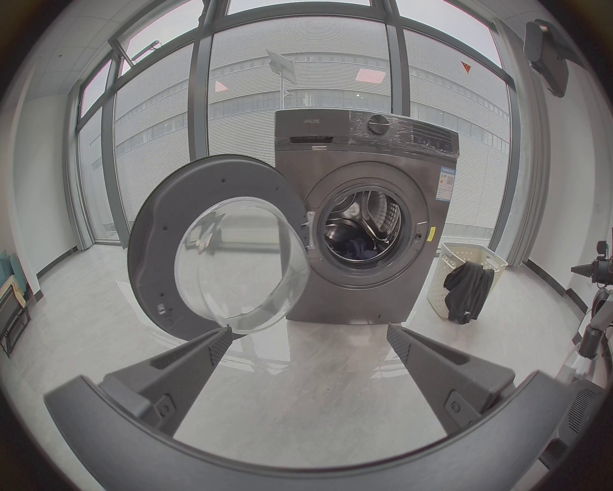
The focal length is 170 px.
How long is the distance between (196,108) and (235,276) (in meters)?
1.37

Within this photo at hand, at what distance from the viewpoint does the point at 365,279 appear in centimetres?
60.5

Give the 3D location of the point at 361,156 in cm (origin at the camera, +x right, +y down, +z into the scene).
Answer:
(15.7, -25.1, 42.0)

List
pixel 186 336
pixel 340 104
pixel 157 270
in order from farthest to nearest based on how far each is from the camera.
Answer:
pixel 340 104, pixel 186 336, pixel 157 270

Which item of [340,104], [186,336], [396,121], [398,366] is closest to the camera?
[186,336]

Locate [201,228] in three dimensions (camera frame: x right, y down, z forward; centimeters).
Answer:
(-18.0, -3.0, 25.7)

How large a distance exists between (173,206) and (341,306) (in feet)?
2.16

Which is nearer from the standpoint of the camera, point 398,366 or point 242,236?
point 242,236

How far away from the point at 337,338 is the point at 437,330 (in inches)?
20.50

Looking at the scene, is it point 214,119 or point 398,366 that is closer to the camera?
point 398,366

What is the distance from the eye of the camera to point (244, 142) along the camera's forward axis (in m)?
1.08

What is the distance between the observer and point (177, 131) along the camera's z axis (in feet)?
3.15

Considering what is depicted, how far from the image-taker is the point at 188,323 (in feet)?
0.93

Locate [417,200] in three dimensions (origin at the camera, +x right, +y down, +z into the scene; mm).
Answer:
(358, -144, 463)

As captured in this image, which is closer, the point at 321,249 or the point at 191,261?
the point at 191,261

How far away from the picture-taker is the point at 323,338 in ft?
2.19

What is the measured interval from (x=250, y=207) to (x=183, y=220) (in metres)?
0.13

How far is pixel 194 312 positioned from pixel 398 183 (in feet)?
2.06

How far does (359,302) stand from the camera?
64.9 cm

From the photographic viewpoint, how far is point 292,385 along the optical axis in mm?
480

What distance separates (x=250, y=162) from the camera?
297mm

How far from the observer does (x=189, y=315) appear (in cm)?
28.2

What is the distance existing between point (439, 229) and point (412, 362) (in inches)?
23.67
